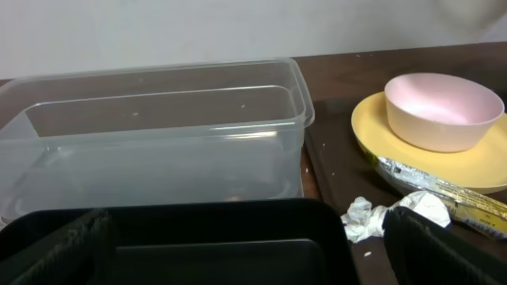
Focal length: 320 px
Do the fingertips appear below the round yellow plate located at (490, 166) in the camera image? yes
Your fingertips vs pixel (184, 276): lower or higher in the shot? higher
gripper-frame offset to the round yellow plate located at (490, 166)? 24.8 centimetres right, 11.9 centimetres down, 19.4 centimetres forward
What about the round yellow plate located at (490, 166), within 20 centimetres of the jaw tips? no
